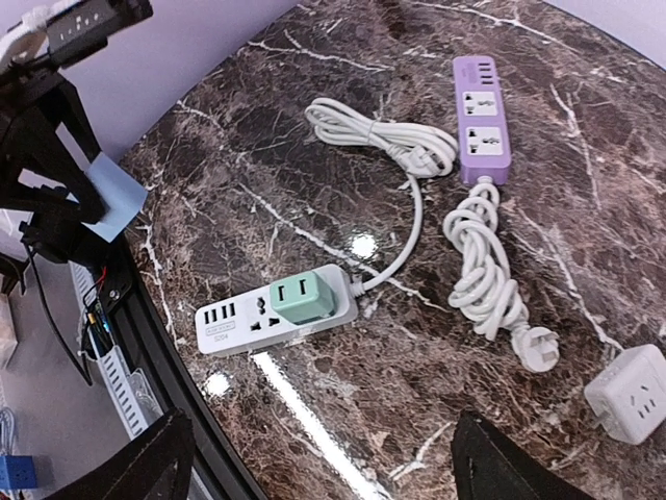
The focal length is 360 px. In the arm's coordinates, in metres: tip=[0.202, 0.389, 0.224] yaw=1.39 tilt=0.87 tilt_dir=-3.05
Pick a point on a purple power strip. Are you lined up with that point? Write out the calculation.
Purple power strip: at (482, 120)
Spot straight below the gripper: (401, 400)
Offset right in the image ≈ 0.108 m
Offset up in the image ≈ 0.251 m
Image right, in the arm's axes = (cos(yaw), sin(yaw)) = (cos(1.39), sin(1.39)) = (0.180, 0.984)
Image up, in the arm's axes = (-sin(yaw), cos(yaw)) = (-0.984, 0.180)
Move = offset right × image right + offset up × image up = 0.108 × (0.180, 0.984) + 0.251 × (-0.984, 0.180) = (-0.228, 0.151) m
Goal = tip + move = (0.202, 0.389) + (-0.228, 0.151) = (-0.026, 0.540) m
Distance to move = √((-0.228)² + 0.151²) = 0.273 m
Lined up (within 0.02 m)? 0.273 ≥ 0.02, so no
